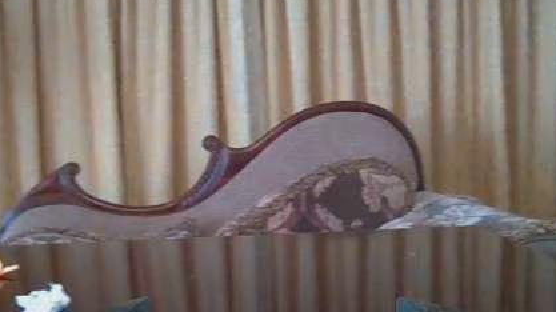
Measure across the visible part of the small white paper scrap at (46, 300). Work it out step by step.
Physical span ≈ 4.4 cm
Opposite edges: (22, 309), (66, 293)
Apparent span = √((66 − 22)² + (309 − 293)²) = 47 px
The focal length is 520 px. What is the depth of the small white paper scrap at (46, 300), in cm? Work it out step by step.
Depth = focal length × physical span / apparent span = 520 × 4.4 / 47 = 48.7 cm
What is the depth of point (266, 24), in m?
2.54
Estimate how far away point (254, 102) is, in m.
2.51
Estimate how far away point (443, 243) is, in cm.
73.1
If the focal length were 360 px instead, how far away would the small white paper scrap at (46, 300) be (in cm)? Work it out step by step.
Depth = focal length × physical span / apparent span = 360 × 4.4 / 47 = 33.7 cm
